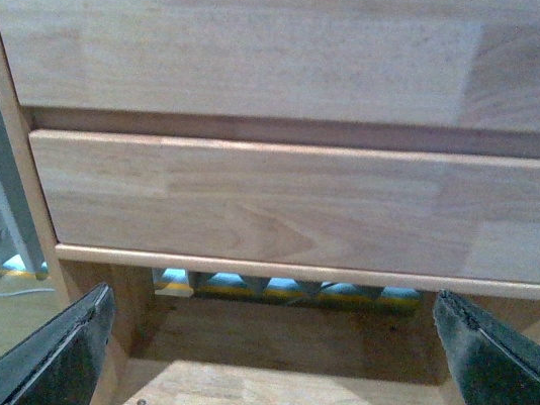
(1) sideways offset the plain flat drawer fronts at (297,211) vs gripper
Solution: 5.1 centimeters to the right
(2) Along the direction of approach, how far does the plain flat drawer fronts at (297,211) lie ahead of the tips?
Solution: 26.9 centimeters
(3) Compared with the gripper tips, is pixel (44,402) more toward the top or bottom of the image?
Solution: bottom
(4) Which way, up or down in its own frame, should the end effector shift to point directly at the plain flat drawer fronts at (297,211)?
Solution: down
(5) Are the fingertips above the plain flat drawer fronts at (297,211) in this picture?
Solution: no
